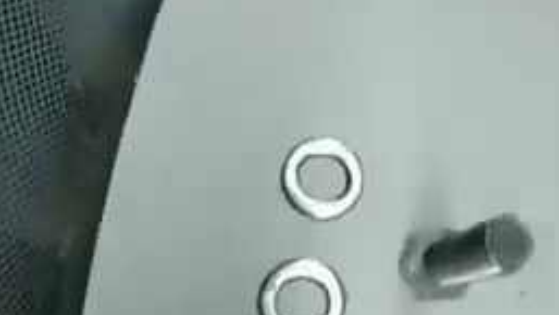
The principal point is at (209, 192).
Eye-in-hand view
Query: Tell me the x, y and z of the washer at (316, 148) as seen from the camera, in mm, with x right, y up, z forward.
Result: (36, 18, 208)
